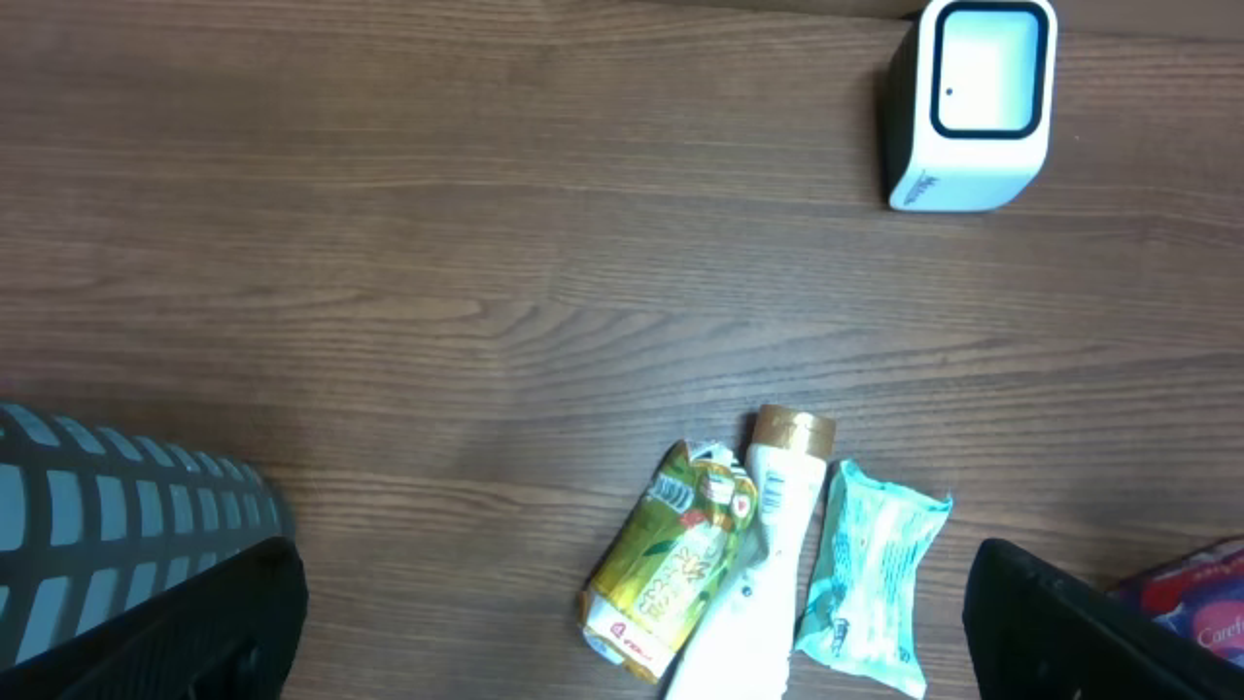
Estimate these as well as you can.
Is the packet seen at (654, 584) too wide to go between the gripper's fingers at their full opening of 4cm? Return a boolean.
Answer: true
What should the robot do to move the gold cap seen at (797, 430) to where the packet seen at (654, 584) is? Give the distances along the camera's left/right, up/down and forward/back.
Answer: 9cm left; 9cm down; 2cm back
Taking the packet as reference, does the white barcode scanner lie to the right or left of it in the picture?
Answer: right
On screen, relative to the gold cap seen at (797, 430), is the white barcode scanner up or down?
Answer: up
